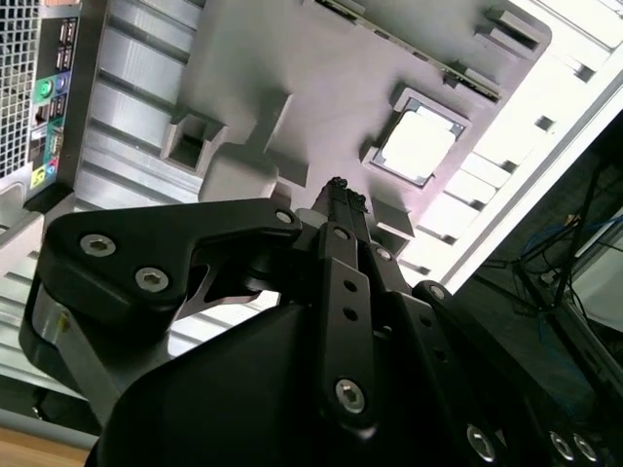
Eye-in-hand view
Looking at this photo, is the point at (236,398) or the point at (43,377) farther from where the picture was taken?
point at (43,377)
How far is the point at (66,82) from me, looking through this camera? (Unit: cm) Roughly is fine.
27
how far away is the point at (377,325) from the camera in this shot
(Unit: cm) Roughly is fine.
10
